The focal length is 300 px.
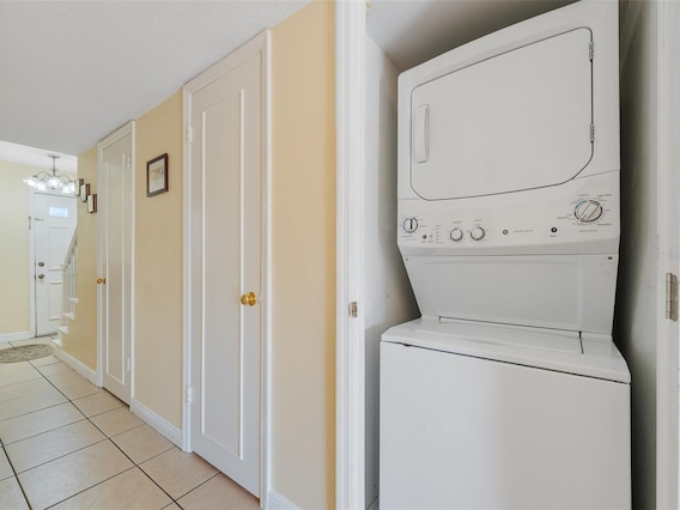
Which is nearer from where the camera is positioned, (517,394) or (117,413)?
(517,394)

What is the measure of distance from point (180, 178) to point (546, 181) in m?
1.91

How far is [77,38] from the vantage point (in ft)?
4.58

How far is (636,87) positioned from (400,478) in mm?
1472

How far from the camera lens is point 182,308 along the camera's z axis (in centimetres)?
182

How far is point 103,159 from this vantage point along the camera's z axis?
264 centimetres

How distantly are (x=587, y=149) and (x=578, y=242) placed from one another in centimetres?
27

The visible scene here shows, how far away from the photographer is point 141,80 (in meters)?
1.77

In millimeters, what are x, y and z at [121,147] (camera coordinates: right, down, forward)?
(-1818, -888, 2408)

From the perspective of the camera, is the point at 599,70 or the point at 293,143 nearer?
the point at 599,70

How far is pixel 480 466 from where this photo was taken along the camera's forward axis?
880 millimetres

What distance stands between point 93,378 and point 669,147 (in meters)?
3.89

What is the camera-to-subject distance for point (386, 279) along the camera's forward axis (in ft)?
4.48

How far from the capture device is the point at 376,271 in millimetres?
1297

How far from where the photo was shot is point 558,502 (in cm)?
79

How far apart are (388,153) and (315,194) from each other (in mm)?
439

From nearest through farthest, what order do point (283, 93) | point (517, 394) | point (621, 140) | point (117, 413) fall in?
point (517, 394) < point (621, 140) < point (283, 93) < point (117, 413)

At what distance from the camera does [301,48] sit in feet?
4.16

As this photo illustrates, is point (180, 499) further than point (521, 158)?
Yes

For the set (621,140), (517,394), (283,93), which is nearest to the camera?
(517,394)

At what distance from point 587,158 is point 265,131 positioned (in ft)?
3.94

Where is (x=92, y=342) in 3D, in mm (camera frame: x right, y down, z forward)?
(-2379, 845, 2775)

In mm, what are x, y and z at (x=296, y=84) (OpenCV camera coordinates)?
(-192, -734, 1282)
